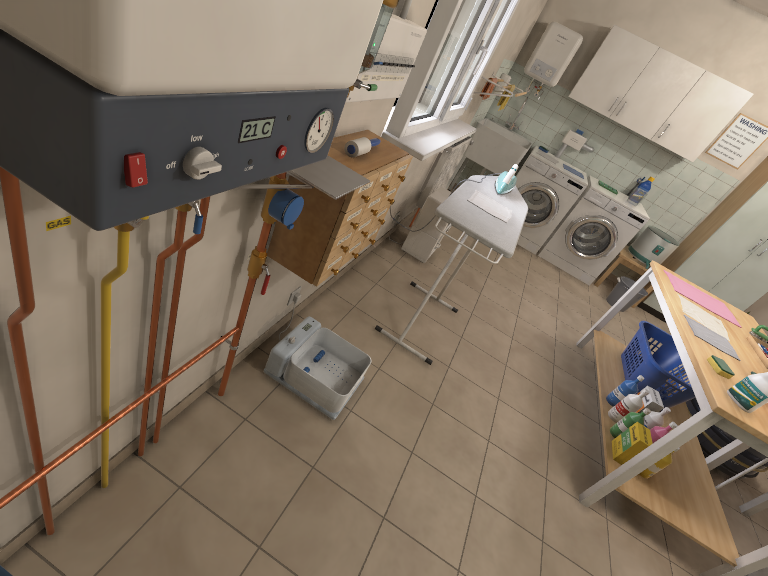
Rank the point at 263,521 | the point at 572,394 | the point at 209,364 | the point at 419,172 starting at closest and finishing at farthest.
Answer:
the point at 263,521
the point at 209,364
the point at 572,394
the point at 419,172

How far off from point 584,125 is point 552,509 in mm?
3680

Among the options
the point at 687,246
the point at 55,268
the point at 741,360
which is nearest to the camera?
the point at 55,268

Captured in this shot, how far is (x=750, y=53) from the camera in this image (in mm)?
3425

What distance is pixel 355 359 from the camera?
1.98 meters

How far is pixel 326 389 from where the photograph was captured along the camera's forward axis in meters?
1.71

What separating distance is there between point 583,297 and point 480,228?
2.67 meters

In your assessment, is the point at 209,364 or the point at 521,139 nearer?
the point at 209,364

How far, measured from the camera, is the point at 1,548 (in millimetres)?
1029

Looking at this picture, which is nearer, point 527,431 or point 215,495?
point 215,495

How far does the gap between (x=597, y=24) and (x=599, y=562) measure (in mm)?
4238

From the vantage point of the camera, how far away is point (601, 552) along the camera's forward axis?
181.3cm

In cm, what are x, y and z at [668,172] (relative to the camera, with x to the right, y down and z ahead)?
(280.0, -113.7, 399.1)

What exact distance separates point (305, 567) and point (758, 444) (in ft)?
5.66

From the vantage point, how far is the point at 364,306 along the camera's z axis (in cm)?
247.4

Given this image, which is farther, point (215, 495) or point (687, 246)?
point (687, 246)

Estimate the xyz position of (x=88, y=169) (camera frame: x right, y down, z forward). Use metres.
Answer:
(-0.254, -0.102, 0.349)

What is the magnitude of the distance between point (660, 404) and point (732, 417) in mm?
738

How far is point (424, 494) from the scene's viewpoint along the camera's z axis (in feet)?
5.53

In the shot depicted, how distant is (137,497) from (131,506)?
0.03 meters

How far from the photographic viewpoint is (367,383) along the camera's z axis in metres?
2.02

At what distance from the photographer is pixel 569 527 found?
1.85 meters

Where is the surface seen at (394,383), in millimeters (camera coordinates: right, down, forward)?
(54, 492, 2091)
